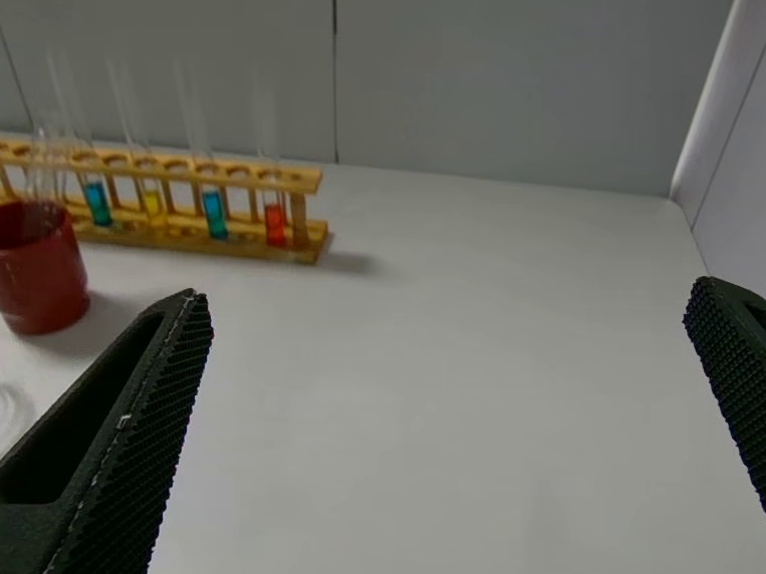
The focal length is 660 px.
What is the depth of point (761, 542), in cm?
42.5
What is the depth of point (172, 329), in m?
0.108
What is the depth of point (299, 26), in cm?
70.3
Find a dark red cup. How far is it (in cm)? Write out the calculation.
Location: (29, 259)
Edges: (2, 205), (63, 327)
Apparent size = √((63 - 2)² + (327 - 205)²) = 136 px
True size ≈ 11.1 cm
Depth = focal length · true size / apparent size = 660 · 11.1 / 136 = 53.9 cm
